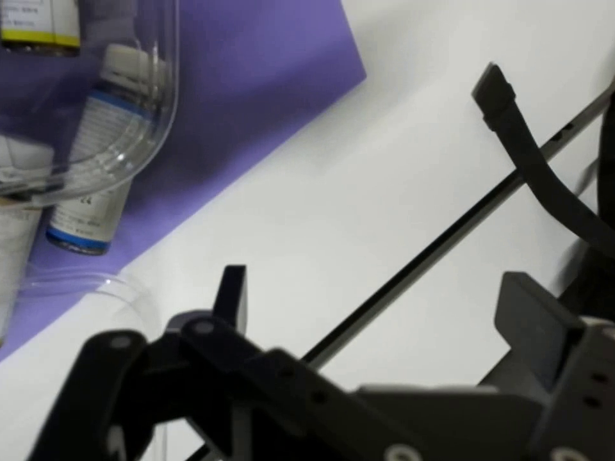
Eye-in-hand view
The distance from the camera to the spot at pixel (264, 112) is 22.8 centimetres.
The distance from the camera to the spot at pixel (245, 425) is 9.7 centimetres.
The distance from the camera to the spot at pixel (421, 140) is 29.9 centimetres.
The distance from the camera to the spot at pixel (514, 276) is 15.5 centimetres.
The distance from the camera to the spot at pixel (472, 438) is 8.6 centimetres.
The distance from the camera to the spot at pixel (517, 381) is 44.1 centimetres.
